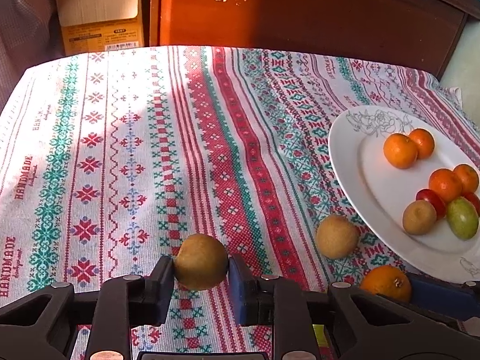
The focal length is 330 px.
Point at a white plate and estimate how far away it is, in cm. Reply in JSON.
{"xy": [380, 191], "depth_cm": 24.2}
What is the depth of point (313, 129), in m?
0.280
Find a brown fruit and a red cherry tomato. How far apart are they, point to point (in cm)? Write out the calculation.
Brown fruit: at (202, 258), depth: about 14.0 cm
Red cherry tomato: at (439, 213), depth: about 21.9 cm
Difference across the image: about 19.4 cm
Depth difference = 21.9 - 14.0 = 7.9 cm
Distance = sqrt(difference across the image^2 + depth difference^2) = sqrt(19.4^2 + 7.9^2) = 20.9 cm
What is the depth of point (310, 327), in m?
0.073
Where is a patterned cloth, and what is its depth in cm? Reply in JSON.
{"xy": [114, 157], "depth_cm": 24.3}
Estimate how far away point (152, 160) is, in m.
0.244
